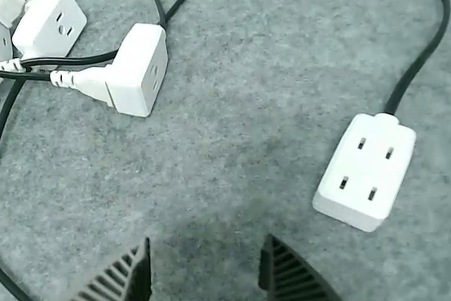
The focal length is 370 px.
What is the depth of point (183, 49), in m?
0.237
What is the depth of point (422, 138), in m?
0.182
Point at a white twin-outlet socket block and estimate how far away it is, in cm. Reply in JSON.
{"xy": [365, 172], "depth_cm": 15.9}
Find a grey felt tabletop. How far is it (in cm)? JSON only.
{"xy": [239, 111], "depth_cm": 20.9}
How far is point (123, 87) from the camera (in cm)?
19.8
